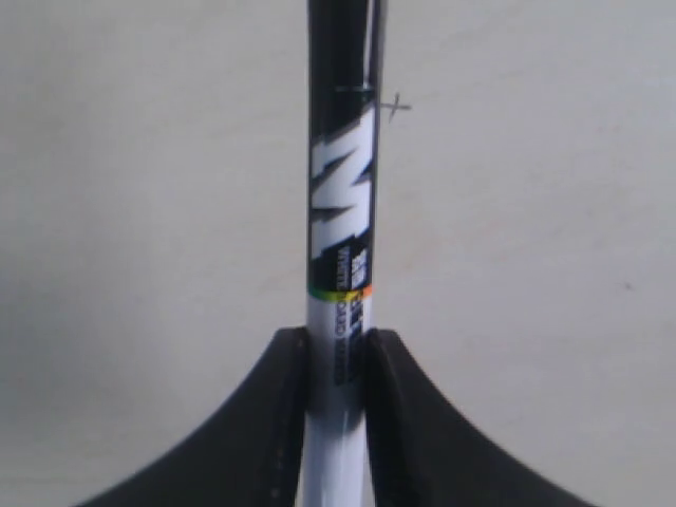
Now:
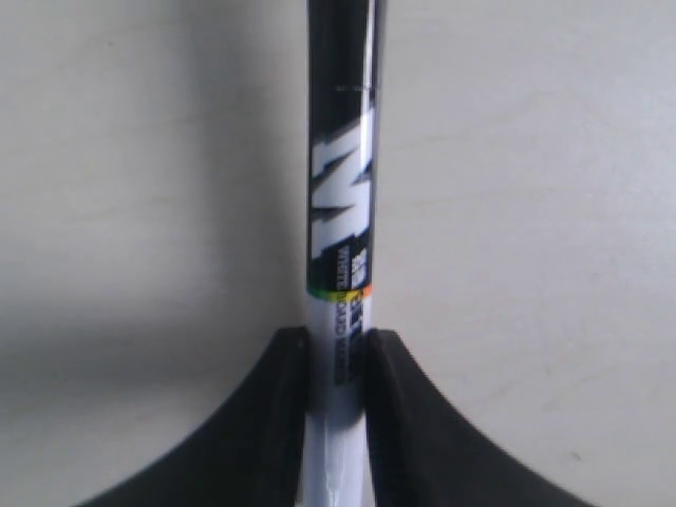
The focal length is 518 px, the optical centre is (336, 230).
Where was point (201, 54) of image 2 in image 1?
out of view
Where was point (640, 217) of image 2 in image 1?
[646, 62]
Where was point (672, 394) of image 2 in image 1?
out of view
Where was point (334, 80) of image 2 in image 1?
moved
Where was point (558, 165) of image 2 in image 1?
[566, 27]
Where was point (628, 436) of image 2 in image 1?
[665, 258]
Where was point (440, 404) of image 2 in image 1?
on the gripper
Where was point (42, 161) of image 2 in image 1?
[175, 84]
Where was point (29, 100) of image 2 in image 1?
[161, 41]
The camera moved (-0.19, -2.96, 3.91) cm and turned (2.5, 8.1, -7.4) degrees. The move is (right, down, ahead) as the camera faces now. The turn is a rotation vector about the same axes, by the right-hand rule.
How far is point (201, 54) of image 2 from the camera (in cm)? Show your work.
Match in image 1: out of view, so can't triangulate
Estimated depth ~ 11.1 cm
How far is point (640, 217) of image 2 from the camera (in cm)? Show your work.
Match in image 1: (646, 62)
Lens distortion: small
Without the rotation = (646, 62) rotated by (-2.5, -8.1, 7.4) degrees = (567, 131)
Shift in y = 131 - 217 = -86 px
Pixels from centre = 131 - 230 = -99 px
Depth = (focal length * move down - pixels from centre * move ahead) / shift = (518 * (-2.96) - (-99) * 3.91) / (-86) = (-1533.28 - (-387.09)) / (-86) = -1146.19 / (-86) = 13.3 cm
